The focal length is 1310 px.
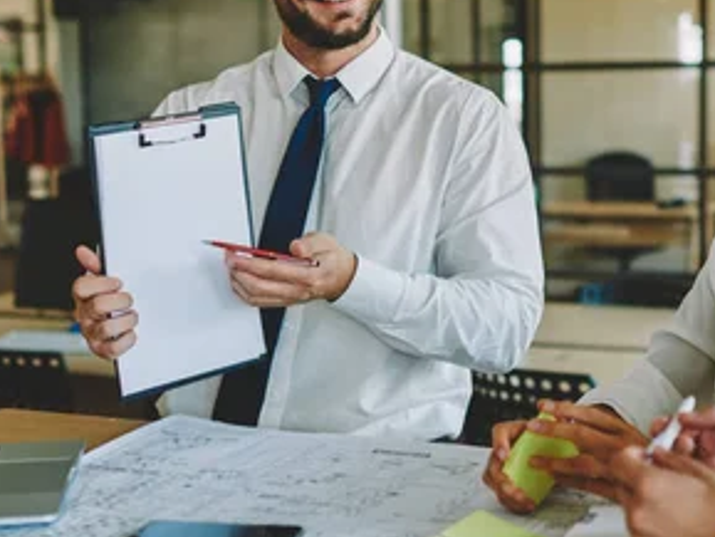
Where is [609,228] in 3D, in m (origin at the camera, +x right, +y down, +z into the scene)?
(1.79, -0.28, 9.18)

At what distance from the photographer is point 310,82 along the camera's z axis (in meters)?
2.69

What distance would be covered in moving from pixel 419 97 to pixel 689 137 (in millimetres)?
7119

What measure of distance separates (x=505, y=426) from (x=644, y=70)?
25.5 feet

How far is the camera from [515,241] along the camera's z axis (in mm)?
2549

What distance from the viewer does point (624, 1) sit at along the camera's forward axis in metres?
9.56

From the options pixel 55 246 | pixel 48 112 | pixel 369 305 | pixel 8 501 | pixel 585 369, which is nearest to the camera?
pixel 8 501

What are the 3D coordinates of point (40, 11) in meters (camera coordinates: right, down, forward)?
(-3.47, -2.83, 14.73)

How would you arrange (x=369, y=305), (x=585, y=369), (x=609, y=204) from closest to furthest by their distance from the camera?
(x=369, y=305)
(x=585, y=369)
(x=609, y=204)

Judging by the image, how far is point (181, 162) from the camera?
221cm

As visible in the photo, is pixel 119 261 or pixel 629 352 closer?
pixel 119 261

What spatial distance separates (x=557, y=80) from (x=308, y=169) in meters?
7.49

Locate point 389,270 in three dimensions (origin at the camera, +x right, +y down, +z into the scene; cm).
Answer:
(6, 0, 233)

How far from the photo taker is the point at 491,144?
8.54ft

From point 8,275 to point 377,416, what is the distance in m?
10.6

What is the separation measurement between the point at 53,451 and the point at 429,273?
0.82m

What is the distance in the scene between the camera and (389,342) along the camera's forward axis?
8.24ft

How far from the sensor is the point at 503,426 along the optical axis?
1.92 meters

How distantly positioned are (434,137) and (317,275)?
52 centimetres

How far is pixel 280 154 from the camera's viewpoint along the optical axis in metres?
2.70

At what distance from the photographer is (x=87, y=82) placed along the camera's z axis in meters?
14.6

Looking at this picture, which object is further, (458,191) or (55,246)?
(55,246)

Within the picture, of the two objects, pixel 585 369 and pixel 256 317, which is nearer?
pixel 256 317
